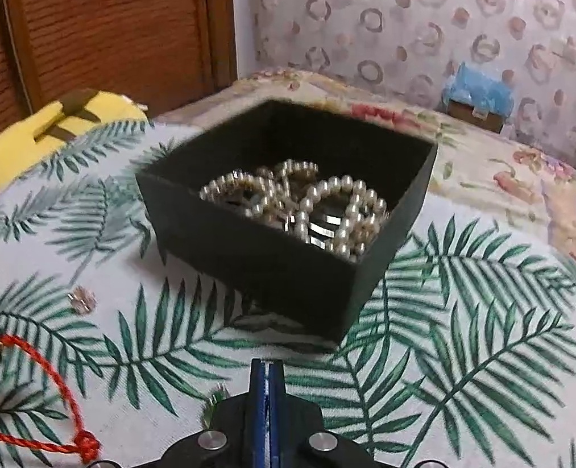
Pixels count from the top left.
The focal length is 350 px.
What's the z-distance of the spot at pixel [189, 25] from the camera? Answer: 1066 mm
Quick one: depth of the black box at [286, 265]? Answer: 146 mm
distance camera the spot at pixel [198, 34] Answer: 1124 mm
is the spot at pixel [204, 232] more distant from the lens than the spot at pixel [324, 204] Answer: No
